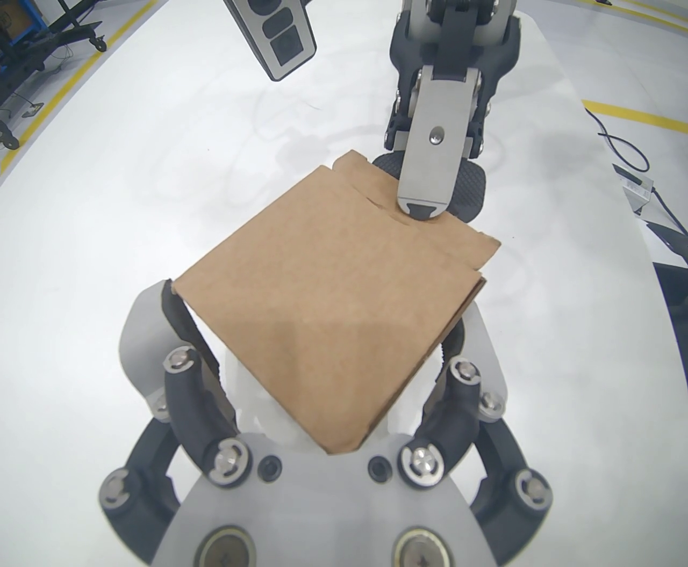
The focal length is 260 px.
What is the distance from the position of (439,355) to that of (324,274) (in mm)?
107

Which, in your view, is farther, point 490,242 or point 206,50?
point 206,50

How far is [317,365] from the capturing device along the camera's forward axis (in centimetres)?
8.0

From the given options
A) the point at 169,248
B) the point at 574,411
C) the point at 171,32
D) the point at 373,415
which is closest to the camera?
the point at 373,415

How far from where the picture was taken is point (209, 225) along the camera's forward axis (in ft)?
0.650

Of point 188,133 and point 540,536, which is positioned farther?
point 188,133

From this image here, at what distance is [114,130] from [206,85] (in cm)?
10.8

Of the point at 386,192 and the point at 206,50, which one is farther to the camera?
the point at 206,50

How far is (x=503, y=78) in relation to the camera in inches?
11.10

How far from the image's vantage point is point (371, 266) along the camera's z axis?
0.309 feet

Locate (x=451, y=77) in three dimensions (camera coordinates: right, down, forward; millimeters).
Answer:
(44, -77, 89)

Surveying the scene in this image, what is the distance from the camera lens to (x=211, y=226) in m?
0.198

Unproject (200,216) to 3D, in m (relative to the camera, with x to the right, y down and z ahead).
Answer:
(-0.102, -0.057, 0.202)

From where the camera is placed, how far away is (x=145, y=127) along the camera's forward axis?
24.6 centimetres

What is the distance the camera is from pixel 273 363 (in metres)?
0.080

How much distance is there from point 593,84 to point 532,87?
71.30 inches

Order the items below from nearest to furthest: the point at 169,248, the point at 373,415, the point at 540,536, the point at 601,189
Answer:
the point at 373,415, the point at 540,536, the point at 169,248, the point at 601,189

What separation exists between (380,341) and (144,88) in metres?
0.383

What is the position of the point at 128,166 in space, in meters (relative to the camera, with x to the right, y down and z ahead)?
(-0.183, -0.112, 0.225)

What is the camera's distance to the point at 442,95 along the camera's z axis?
0.296ft

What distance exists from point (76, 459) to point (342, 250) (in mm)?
193

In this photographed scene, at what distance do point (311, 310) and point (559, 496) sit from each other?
0.569 ft

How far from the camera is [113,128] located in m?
0.247
